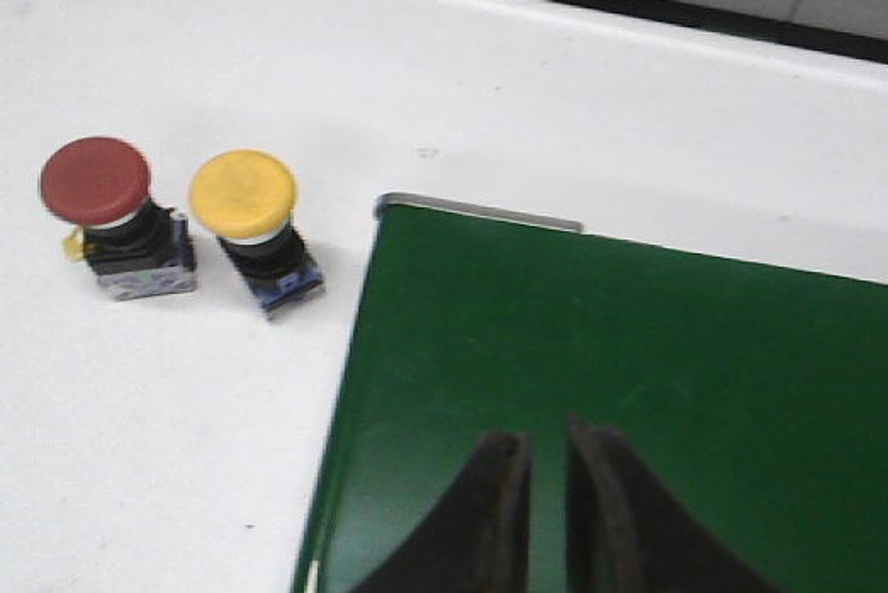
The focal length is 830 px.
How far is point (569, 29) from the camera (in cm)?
45.9
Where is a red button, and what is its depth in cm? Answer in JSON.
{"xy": [95, 180], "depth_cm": 30.9}
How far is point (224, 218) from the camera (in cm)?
30.6
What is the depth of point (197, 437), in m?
0.34
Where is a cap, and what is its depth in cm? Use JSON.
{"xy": [243, 192], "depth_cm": 31.1}
